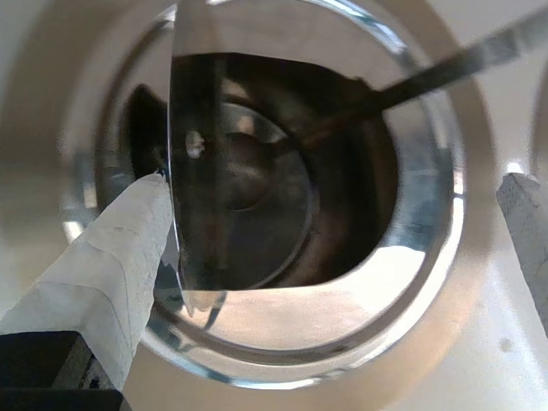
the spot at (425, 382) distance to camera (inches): 11.2
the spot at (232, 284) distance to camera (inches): 9.7
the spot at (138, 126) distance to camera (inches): 9.5
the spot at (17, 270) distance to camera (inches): 8.4
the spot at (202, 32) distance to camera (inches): 9.9
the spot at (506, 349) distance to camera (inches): 12.1
